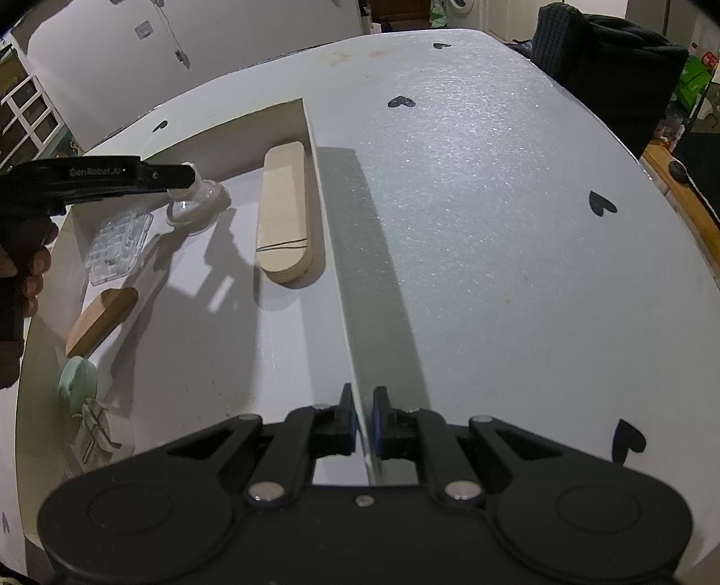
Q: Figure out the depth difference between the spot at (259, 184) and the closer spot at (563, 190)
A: 40 mm.
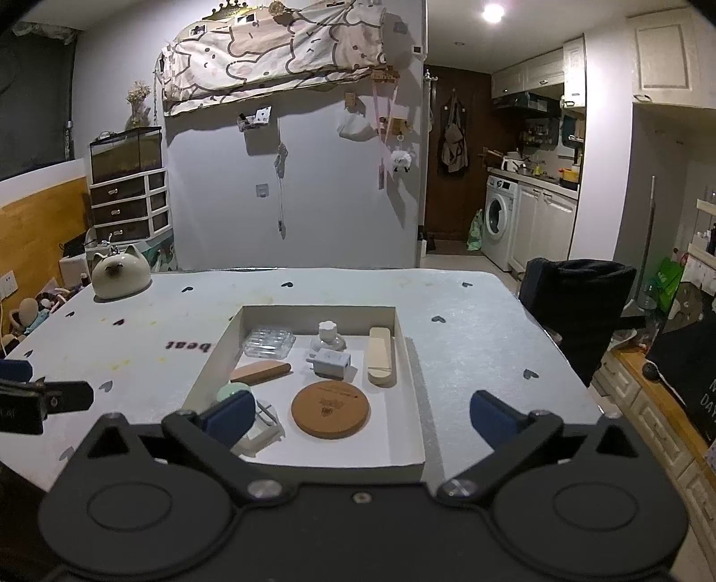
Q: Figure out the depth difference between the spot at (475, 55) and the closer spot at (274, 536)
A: 2108 mm.
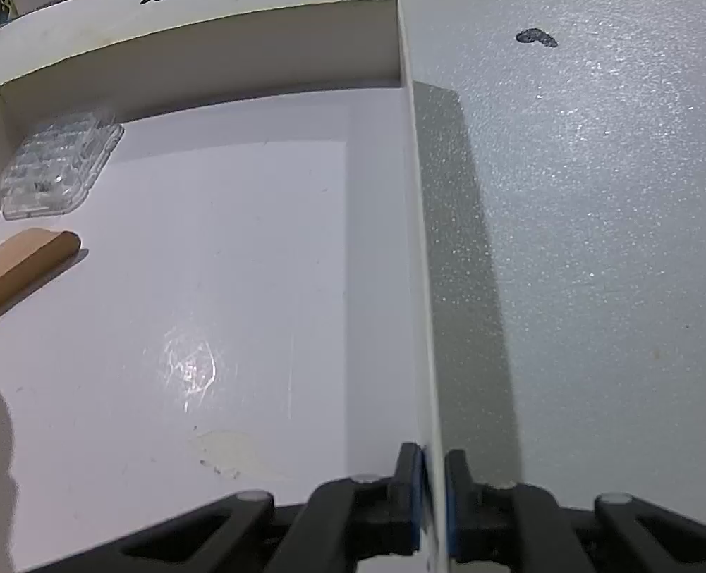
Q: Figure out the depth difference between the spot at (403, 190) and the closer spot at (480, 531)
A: 153 mm.
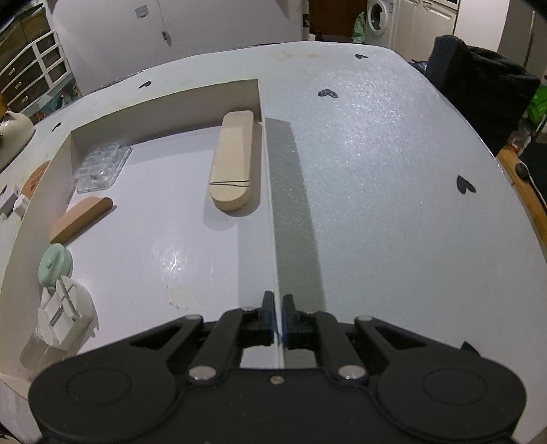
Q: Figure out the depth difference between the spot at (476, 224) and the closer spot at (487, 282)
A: 28 mm.
